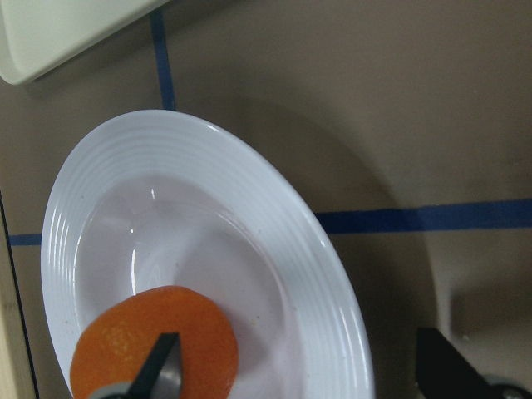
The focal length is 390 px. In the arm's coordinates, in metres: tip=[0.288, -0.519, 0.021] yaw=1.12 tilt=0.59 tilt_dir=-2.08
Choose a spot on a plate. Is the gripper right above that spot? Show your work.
Plate: pixel (161, 199)
Where the gripper would land: (296, 338)
Error right in the image ≈ -0.082 m
Error up in the image ≈ 0.056 m
Image right, in the arm's axes = (cos(yaw), sin(yaw)) = (cos(1.12), sin(1.12)) = (0.436, 0.900)
Image up, in the arm's axes = (-sin(yaw), cos(yaw)) = (-0.900, 0.436)
Move = error right × image right + error up × image up = -0.082 × (0.436, 0.900) + 0.056 × (-0.900, 0.436) = (-0.086, -0.049) m
Goal = tip + move = (0.288, -0.519) + (-0.086, -0.049) = (0.202, -0.568) m
Length of the move = √((-0.086)² + (-0.049)²) = 0.099 m
Lined up (within 0.02 m)? 0.099 ≥ 0.02, so no
